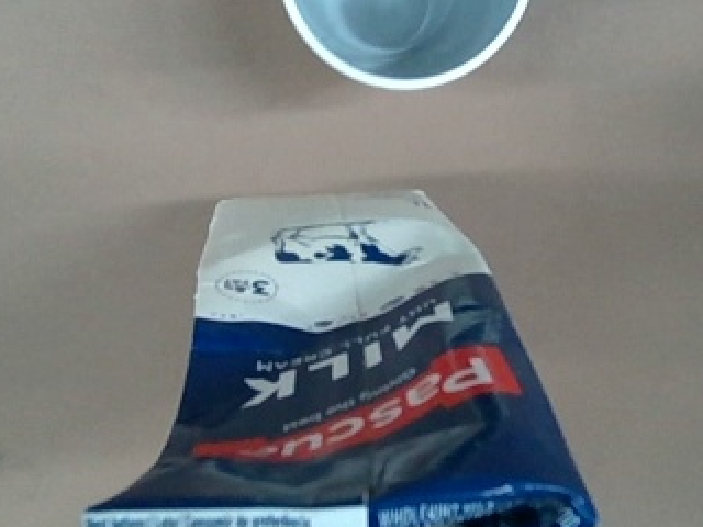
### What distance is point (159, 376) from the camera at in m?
0.399 m from the camera.

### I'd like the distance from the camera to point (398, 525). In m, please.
Point (398, 525) sits about 0.103 m away.

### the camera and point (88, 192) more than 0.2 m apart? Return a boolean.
true

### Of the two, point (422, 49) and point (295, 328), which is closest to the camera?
Should be point (295, 328).

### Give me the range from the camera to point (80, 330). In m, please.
It's 0.390 m away.

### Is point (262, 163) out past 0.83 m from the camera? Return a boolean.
false

